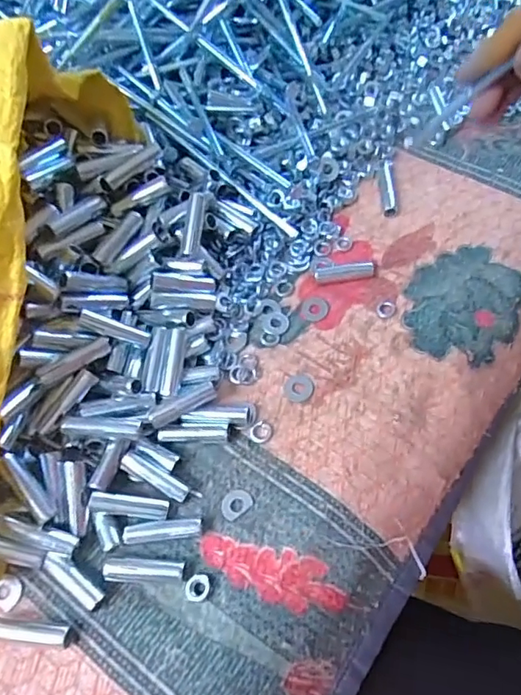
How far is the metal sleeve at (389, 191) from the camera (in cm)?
42.0
